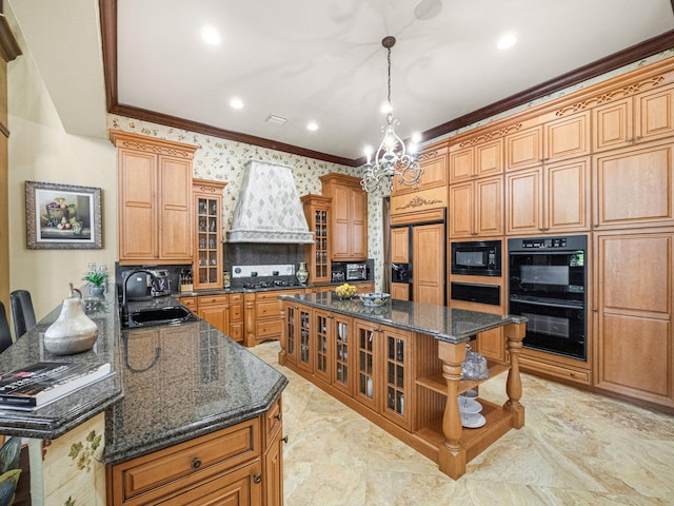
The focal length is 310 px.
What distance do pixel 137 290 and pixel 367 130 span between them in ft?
12.4

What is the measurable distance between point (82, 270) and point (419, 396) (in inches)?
160

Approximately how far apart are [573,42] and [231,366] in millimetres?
3814

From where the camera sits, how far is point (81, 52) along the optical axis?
212cm

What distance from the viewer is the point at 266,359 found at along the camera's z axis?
13.1ft

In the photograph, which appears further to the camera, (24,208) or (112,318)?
(24,208)

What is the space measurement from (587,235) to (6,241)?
5.82 metres

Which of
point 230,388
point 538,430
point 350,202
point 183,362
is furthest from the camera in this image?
point 350,202

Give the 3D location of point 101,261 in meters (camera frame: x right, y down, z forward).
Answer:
(-2.97, 0.11, 3.86)

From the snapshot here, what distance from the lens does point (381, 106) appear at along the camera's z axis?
13.0 ft

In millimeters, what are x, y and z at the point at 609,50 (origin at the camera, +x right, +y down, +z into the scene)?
(2576, -1918, 2896)

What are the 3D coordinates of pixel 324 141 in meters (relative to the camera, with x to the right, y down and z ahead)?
(-0.21, -1.89, 5.20)

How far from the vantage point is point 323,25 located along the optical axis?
8.32 feet

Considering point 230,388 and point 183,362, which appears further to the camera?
point 183,362

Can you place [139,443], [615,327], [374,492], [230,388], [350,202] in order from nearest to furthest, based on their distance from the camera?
[139,443]
[230,388]
[374,492]
[615,327]
[350,202]

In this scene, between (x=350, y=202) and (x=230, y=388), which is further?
(x=350, y=202)

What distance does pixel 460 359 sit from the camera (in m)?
1.89

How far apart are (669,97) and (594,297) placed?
181 centimetres

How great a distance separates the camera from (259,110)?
402cm

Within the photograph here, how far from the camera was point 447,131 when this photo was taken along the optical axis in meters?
4.61

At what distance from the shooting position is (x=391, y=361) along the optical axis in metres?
2.34

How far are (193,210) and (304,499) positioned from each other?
374cm

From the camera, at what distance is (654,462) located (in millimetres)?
2027
